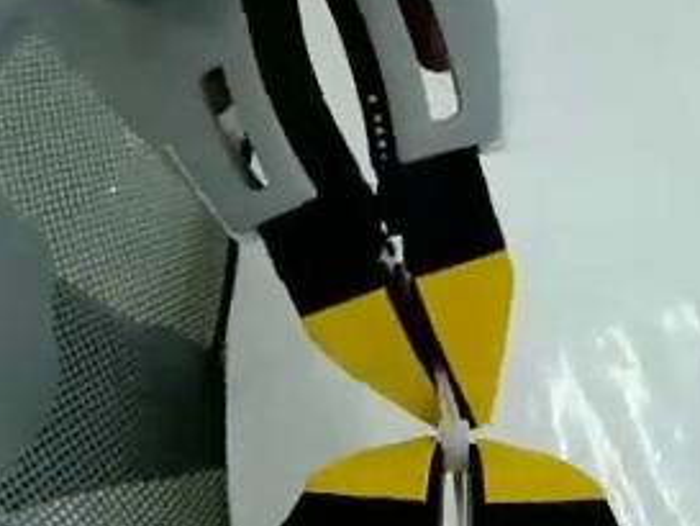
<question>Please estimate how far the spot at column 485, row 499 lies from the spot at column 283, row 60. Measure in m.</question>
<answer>0.094 m</answer>
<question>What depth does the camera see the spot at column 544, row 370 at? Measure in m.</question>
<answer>0.214 m</answer>
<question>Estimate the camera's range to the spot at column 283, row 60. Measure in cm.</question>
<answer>10.4 cm</answer>
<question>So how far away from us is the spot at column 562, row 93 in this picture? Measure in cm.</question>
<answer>30.8 cm</answer>
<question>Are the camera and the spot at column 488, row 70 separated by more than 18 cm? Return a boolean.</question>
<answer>False</answer>
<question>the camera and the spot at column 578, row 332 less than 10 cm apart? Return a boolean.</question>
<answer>False</answer>
